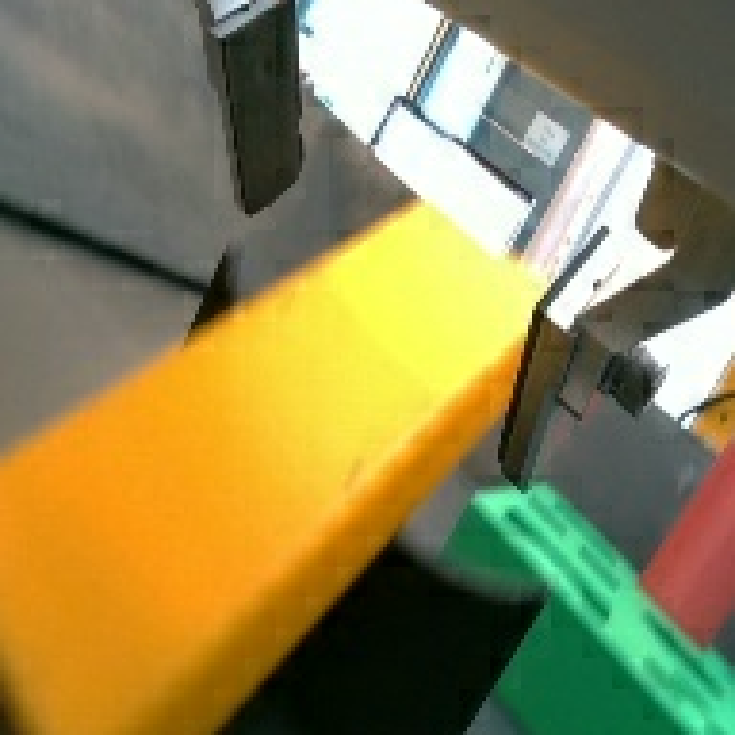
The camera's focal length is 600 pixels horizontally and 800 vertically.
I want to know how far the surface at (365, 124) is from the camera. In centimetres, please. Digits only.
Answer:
333.4
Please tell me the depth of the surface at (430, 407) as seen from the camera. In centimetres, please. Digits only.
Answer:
14.0
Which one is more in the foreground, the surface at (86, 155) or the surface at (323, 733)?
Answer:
surface at (323, 733)
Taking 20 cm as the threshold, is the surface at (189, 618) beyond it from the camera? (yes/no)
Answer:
no
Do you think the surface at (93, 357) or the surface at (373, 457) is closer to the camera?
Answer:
surface at (373, 457)
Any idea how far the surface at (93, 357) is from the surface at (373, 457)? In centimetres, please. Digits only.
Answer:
18.1
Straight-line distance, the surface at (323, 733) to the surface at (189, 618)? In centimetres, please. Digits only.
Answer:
7.6
